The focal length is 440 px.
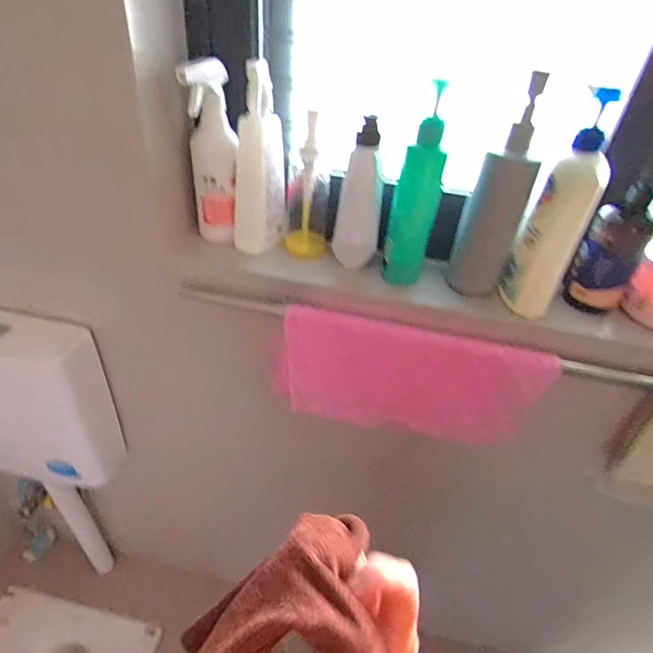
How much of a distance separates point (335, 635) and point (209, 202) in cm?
56.2

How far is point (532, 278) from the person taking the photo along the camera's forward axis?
1.917 feet

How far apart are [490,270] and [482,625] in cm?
106.3

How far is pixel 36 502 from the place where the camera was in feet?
3.633

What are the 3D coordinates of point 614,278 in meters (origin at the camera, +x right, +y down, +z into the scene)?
(0.375, -0.062, 0.578)

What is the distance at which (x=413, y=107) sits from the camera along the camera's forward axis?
1.760 feet

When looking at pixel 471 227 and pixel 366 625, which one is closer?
pixel 366 625

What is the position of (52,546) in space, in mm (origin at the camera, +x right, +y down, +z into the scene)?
(-792, 636, 1276)

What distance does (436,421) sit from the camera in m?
0.701

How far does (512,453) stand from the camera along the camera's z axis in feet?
2.395

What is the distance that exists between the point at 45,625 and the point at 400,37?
165.8cm

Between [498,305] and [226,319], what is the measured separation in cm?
38.9

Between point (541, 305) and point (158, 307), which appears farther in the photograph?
point (158, 307)

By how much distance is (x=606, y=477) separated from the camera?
0.728 m

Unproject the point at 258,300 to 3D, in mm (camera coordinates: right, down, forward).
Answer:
(-96, -36, 624)

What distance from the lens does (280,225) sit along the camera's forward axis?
66.8 cm

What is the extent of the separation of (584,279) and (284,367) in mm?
448

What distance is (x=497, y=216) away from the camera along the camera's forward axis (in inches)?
23.00

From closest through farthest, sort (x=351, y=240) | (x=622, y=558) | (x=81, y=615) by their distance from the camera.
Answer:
(x=351, y=240)
(x=622, y=558)
(x=81, y=615)

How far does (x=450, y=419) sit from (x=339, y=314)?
0.251 m

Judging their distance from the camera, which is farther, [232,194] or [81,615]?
[81,615]

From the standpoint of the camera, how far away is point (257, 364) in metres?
0.703

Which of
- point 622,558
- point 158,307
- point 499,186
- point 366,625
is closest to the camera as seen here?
point 366,625
